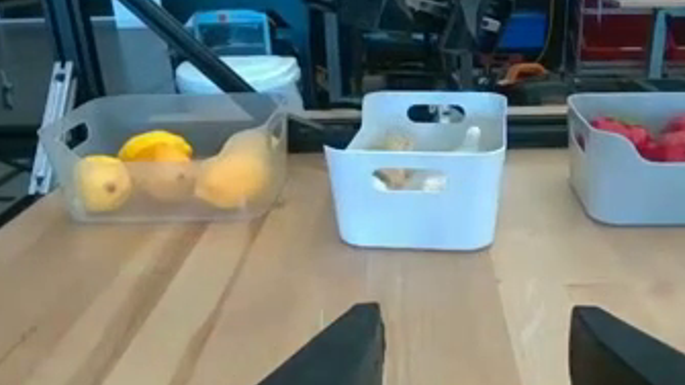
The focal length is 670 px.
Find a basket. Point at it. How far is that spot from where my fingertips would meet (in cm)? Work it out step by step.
Where the fingertips would meet: at (482, 336), depth ≈ 10.9 cm
Basket: at (428, 216), depth ≈ 50.0 cm
Ahead = object depth - fingertip depth = 50.0 - 10.9 = 39.1 cm
Right of the fingertips ≈ -0.3 cm
Down from the fingertips ≈ -2.4 cm
Straight-line distance = √(ahead² + right² + down²) = √(39.1² + (-0.3)² + (-2.4)²) = 39.2 cm
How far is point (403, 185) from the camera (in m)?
0.49
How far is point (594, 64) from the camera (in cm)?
373.5
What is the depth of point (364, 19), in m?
0.53
